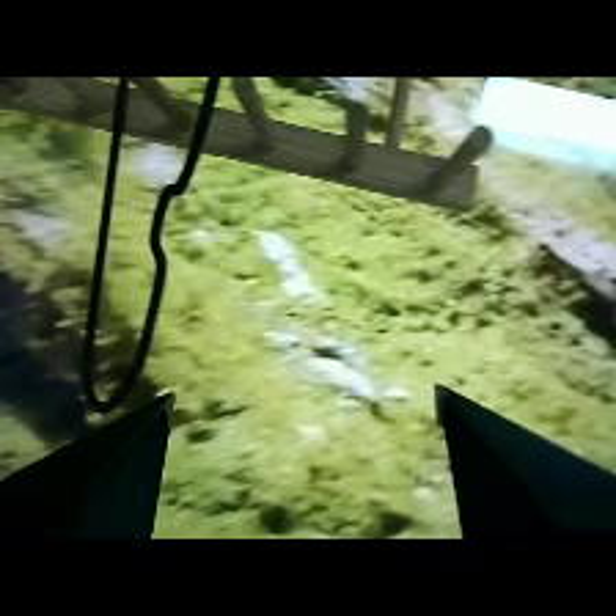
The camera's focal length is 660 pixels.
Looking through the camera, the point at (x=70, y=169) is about 30.5cm away.
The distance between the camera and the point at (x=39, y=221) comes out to 30.6cm.
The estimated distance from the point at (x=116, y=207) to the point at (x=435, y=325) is 15.5cm.
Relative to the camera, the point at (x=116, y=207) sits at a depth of 30.4cm.
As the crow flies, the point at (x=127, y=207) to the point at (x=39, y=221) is 4.2cm.
